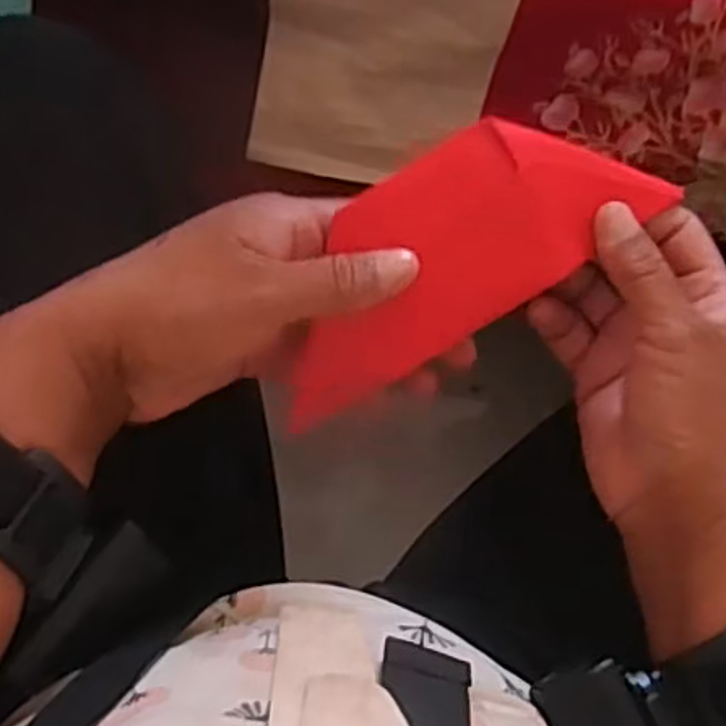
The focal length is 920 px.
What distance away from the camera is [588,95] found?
458 millimetres

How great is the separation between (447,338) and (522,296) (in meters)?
0.032

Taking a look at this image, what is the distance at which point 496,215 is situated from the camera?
0.342 metres

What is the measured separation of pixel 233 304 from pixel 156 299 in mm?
25

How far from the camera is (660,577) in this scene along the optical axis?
1.070 feet

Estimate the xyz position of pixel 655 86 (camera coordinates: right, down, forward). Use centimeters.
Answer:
(13.9, -12.8, 44.9)

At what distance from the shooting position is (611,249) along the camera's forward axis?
0.357m

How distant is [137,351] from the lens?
31.0cm

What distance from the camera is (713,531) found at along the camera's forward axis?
31.2 centimetres

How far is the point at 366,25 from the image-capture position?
0.456 metres

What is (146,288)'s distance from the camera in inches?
12.22

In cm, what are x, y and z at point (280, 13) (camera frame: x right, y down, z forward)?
(-3.9, -16.3, 46.0)

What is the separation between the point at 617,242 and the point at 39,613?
0.249 metres

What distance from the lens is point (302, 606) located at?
342mm

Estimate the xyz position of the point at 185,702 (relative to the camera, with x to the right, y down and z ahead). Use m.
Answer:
(-0.056, 0.109, 0.285)

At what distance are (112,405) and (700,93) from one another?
1.021 feet
